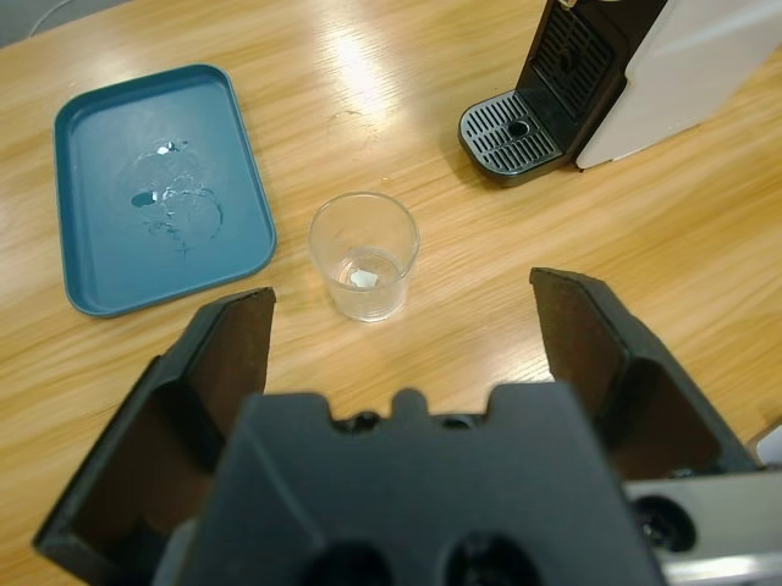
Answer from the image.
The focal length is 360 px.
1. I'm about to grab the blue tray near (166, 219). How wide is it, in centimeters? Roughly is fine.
I'd say 17 centimeters.
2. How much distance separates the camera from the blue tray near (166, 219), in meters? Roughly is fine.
Depth: 0.32 meters.
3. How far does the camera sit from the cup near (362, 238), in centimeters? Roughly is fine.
Somewhere near 32 centimeters.
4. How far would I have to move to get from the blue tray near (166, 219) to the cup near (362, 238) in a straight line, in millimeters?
approx 173 millimeters
